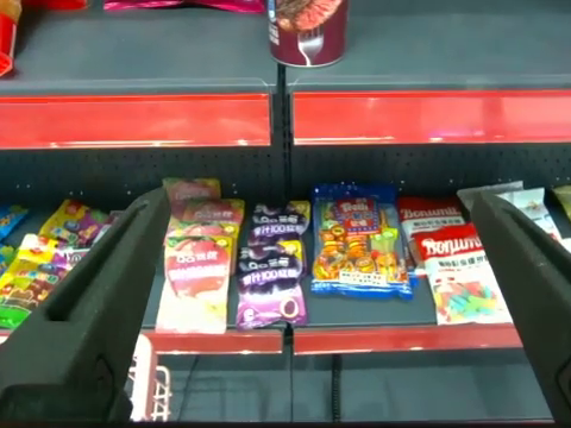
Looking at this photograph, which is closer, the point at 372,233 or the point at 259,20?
the point at 259,20

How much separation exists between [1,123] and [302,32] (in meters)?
0.245

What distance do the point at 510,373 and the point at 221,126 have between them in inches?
39.44

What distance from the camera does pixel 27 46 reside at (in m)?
0.357

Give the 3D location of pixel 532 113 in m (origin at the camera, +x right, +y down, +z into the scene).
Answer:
(0.189, -0.077, 0.292)

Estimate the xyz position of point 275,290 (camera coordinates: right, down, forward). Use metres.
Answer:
(-0.015, 0.125, 0.629)

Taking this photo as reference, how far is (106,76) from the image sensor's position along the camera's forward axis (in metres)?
0.308

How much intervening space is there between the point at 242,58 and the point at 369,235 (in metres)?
0.430

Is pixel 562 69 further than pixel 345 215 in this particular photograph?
No

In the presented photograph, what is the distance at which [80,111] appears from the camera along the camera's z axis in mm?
301

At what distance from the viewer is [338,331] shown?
0.599 metres

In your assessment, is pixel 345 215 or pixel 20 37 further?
pixel 345 215

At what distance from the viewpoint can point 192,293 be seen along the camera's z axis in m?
0.623

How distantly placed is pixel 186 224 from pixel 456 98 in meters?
0.537

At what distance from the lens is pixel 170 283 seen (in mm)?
638

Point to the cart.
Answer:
[156,390]

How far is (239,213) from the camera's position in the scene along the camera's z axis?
2.408 ft

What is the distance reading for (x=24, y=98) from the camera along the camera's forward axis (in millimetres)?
302
